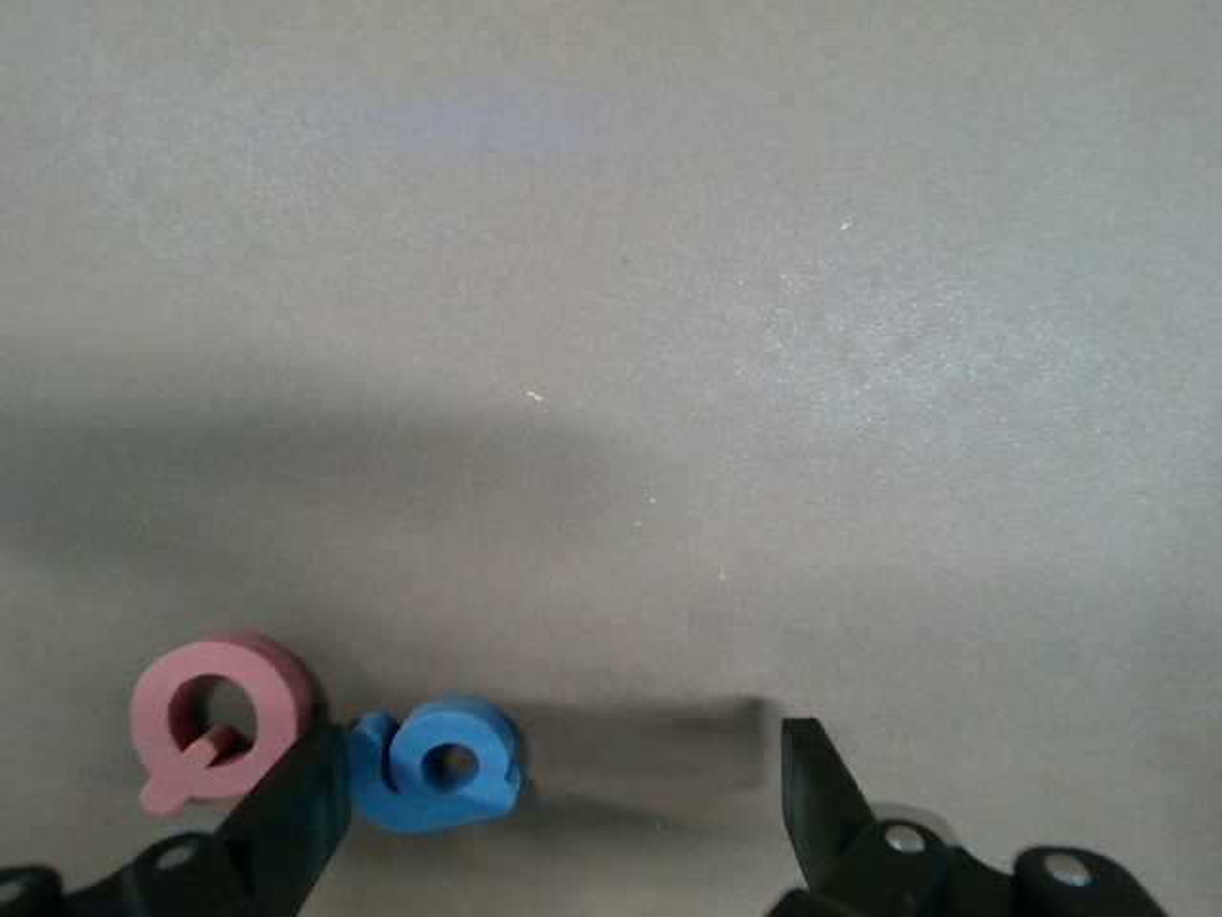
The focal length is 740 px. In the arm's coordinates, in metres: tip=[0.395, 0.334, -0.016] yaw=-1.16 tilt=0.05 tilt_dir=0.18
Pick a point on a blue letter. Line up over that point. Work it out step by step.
Blue letter: pixel (445, 763)
Where the gripper would land: (566, 730)
Offset right in the image: about -0.025 m
Offset up in the image: about -0.001 m
Image right, in the arm's axes = (cos(yaw), sin(yaw)) = (cos(-1.16), sin(-1.16)) = (0.399, -0.917)
Image up, in the arm's axes = (-sin(yaw), cos(yaw)) = (0.917, 0.399)
Move = offset right * image right + offset up * image up = -0.025 * (0.399, -0.917) + (-0.001) * (0.917, 0.399) = (-0.011, 0.023) m
New position = tip + move = (0.395, 0.334) + (-0.011, 0.023) = (0.384, 0.357) m
Distance to move = sqrt((-0.011)^2 + 0.023^2) = 0.025 m
Lined up to begin with (within 0.02 m)? 0.025 >= 0.02, so no
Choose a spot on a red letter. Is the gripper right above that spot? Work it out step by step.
Red letter: pixel (222, 715)
Where the gripper would land: (566, 730)
Offset right in the image: about -0.070 m
Offset up in the image: about 0.009 m
Image right, in the arm's axes = (cos(yaw), sin(yaw)) = (cos(-1.16), sin(-1.16)) = (0.399, -0.917)
Image up, in the arm's axes = (-sin(yaw), cos(yaw)) = (0.917, 0.399)
Move = offset right * image right + offset up * image up = -0.070 * (0.399, -0.917) + 0.009 * (0.917, 0.399) = (-0.020, 0.068) m
New position = tip + move = (0.395, 0.334) + (-0.020, 0.068) = (0.375, 0.402) m
Distance to move = sqrt((-0.020)^2 + 0.068^2) = 0.071 m
Lined up (within 0.02 m)? 0.071 >= 0.02, so no
